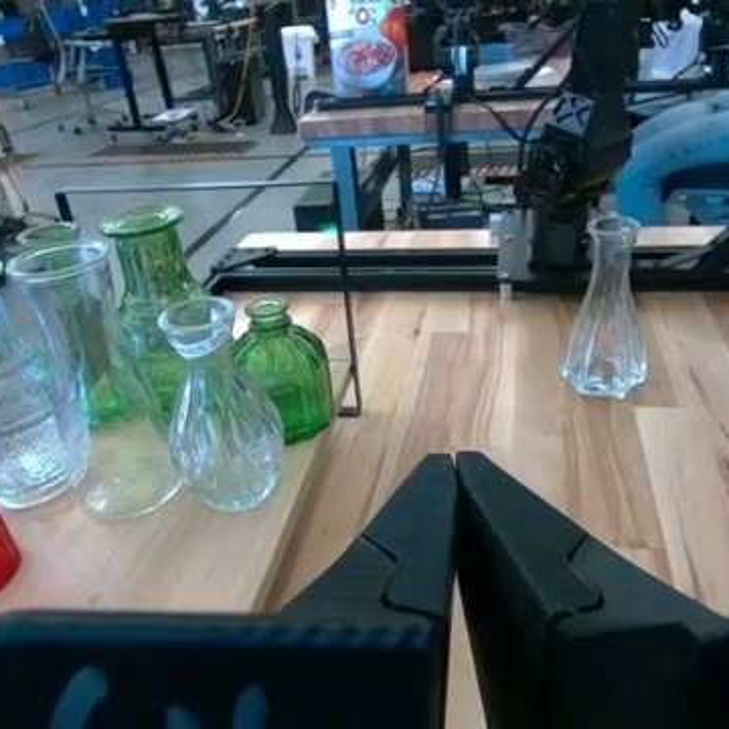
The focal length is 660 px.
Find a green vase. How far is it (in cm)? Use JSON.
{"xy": [280, 353], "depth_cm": 40.4}
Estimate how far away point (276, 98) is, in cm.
546.4
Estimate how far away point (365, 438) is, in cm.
48.6
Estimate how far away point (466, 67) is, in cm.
164.5
